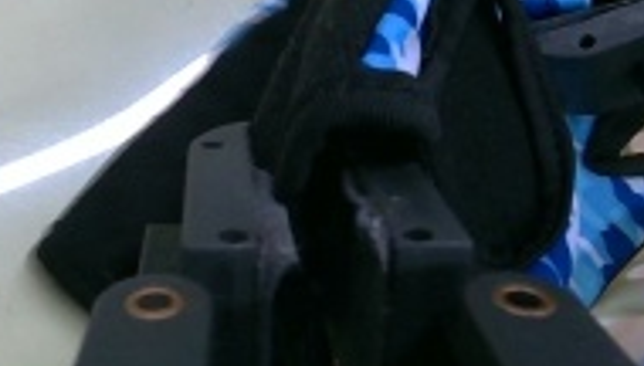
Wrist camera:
Question: If you measured from the camera, would the spot at <577, 106> or the spot at <459, 106> be closer? Reply in plain English.
Answer: Depth-wise, of the spot at <577, 106> and the spot at <459, 106>, the nearer is the spot at <459, 106>.

Question: If you measured from the camera, would the spot at <459, 22> or the spot at <618, 218> be closer? Reply in plain English.
Answer: Depth-wise, of the spot at <459, 22> and the spot at <618, 218>, the nearer is the spot at <459, 22>.

Question: If you measured from the camera, would the spot at <79, 211> or the spot at <469, 208> be closer? Reply in plain English.
Answer: Depth-wise, of the spot at <79, 211> and the spot at <469, 208>, the nearer is the spot at <469, 208>.

Question: How far back from the lens is the spot at <18, 249>? Reply in plain English.
Answer: The camera is separated from the spot at <18, 249> by 15.2 cm.

